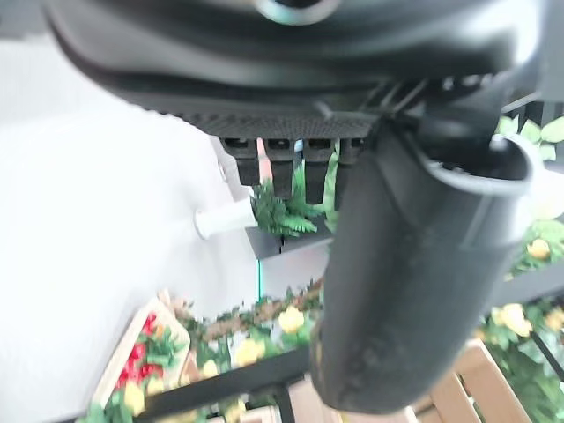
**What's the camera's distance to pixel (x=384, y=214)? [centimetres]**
6 centimetres

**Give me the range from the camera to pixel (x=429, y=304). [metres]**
0.07 metres

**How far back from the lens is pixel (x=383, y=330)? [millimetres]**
75 millimetres

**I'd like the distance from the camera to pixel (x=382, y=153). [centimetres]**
6 centimetres

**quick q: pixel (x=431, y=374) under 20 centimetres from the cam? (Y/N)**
Y

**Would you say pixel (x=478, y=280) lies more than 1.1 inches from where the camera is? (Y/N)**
Y

